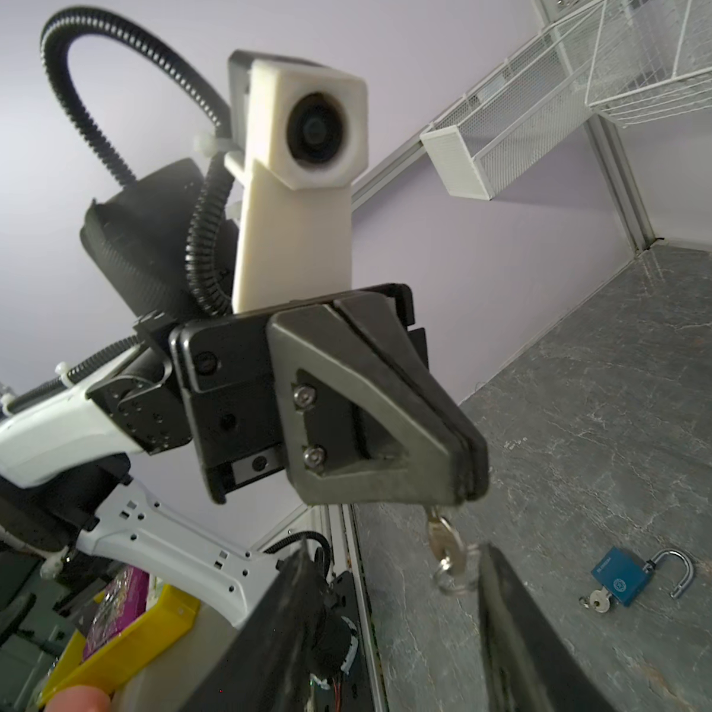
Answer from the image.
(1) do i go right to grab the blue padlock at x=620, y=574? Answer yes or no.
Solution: yes
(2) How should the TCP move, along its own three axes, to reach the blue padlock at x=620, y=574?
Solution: right: 21.6 cm, then down: 26.8 cm, then forward: 18.3 cm
